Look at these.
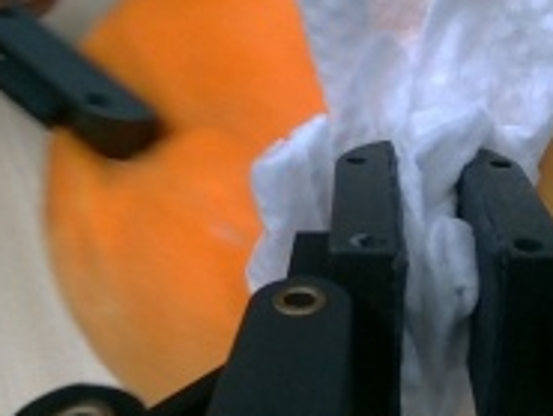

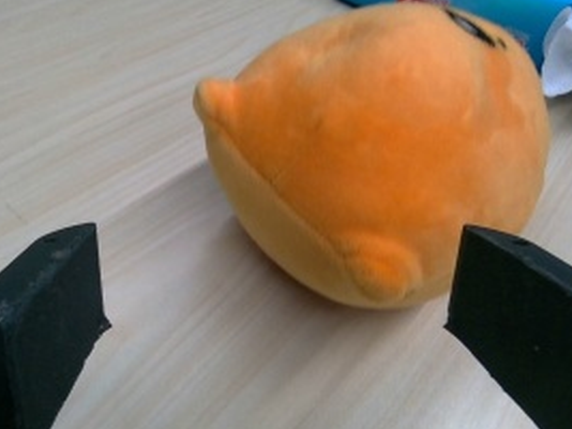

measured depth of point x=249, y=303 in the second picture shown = 20.6 cm
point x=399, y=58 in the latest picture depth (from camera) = 15.3 cm
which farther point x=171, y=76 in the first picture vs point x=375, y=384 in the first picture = Point x=171, y=76 in the first picture
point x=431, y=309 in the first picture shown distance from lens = 8.4 cm
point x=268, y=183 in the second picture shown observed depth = 16.1 cm
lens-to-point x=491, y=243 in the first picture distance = 7.5 cm
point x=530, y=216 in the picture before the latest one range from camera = 7.7 cm
